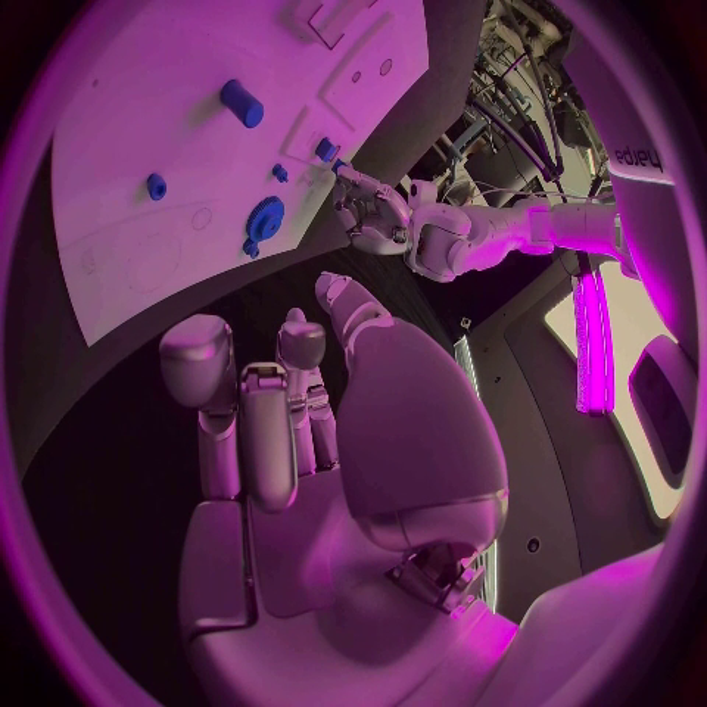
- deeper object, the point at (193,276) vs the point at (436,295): the point at (436,295)
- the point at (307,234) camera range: 0.42 m
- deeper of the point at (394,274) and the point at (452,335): the point at (452,335)
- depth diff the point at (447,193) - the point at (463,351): -0.96 m
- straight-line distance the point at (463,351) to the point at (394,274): 1.31 m
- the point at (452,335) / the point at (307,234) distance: 2.84 m
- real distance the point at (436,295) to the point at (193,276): 2.92 m
